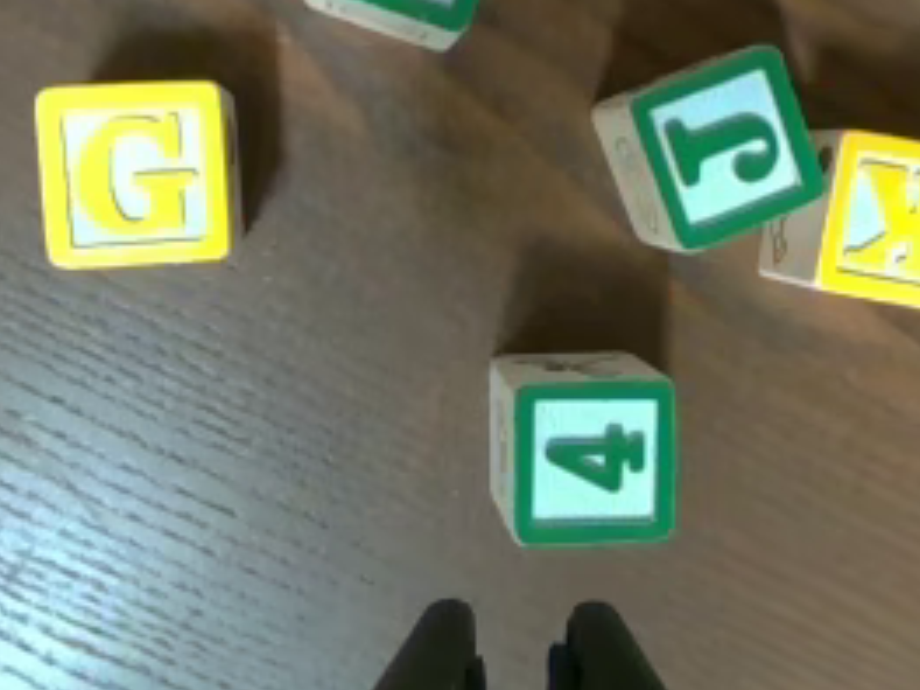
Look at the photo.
> Is the 2 centimetres opening of the gripper too small for the yellow cube seen at 138,138? Write 1 for yes and 0 for no.
1
> In this wrist photo, which way must the yellow cube seen at 138,138 be shifted sideways to sit at the horizontal centre?
Right
